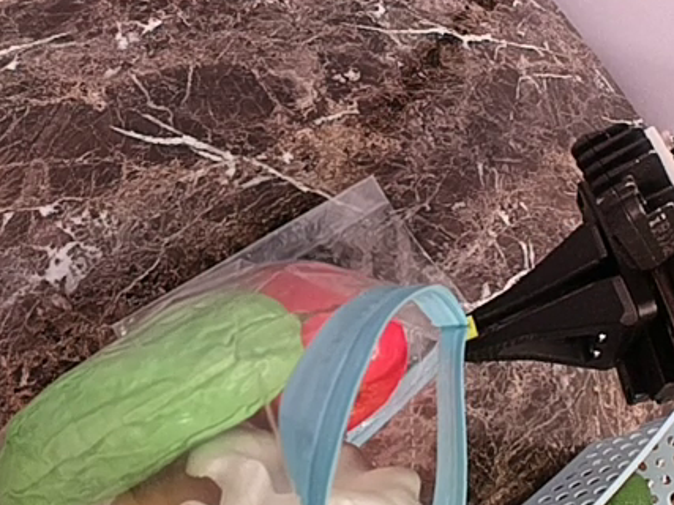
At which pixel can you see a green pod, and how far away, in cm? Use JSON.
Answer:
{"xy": [141, 398], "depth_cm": 14.7}

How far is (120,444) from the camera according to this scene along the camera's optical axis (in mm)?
143

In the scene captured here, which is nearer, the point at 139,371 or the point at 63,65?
the point at 139,371

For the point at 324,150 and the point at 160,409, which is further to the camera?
the point at 324,150

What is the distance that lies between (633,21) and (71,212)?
75.9cm

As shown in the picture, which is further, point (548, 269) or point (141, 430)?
point (548, 269)

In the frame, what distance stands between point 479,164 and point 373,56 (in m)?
0.126

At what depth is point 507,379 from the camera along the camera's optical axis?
356mm

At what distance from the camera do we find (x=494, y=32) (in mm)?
549

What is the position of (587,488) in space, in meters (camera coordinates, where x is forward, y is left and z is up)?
(0.270, -0.147, -0.134)

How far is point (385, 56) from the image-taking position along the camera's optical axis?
441 millimetres

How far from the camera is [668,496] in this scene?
31.5 centimetres

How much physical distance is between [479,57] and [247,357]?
1.469ft

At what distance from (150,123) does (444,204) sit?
0.703 feet

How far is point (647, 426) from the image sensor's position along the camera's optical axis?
30.8cm

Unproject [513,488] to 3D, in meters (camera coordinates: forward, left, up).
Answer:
(0.322, -0.119, -0.154)

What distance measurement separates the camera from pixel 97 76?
0.314 meters

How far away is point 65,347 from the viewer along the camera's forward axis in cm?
24.3
